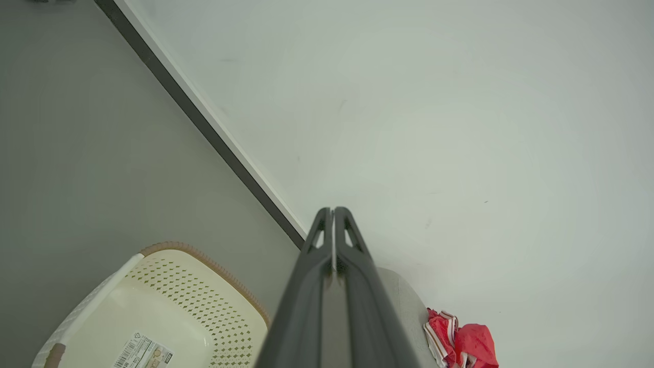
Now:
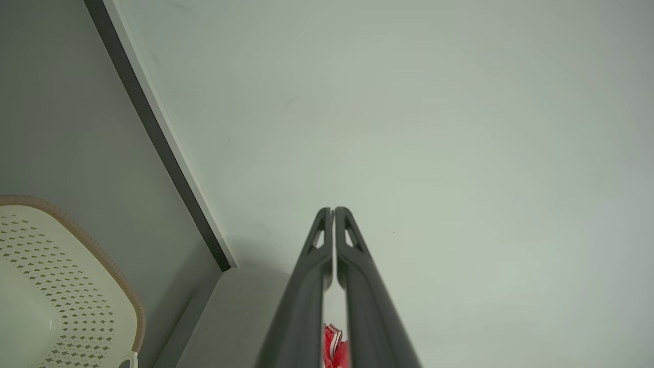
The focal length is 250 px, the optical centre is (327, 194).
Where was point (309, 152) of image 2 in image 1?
[373, 145]
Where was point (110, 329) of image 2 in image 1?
[248, 338]
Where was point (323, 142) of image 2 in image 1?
[383, 130]
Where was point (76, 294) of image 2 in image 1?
[218, 314]
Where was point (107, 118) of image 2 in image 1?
[203, 170]
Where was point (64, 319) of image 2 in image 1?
[213, 336]
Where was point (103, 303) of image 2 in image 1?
[239, 318]
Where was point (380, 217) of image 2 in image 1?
[467, 189]
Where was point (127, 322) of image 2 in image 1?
[259, 331]
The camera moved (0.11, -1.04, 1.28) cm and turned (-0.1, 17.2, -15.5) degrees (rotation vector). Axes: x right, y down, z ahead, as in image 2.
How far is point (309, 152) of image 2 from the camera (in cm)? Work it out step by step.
Same point in image 1: (373, 145)
Lens distortion: small
Without the rotation = (373, 145) rotated by (0.1, -17.2, 15.5) degrees = (310, 149)
Disparity in y = 149 - 152 = -3 px, too small to triangulate
Estimated depth: about 62.9 cm
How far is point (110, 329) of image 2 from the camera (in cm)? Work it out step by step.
Same point in image 1: (248, 338)
Lens distortion: too large to triangulate
Estimated depth: about 38.2 cm
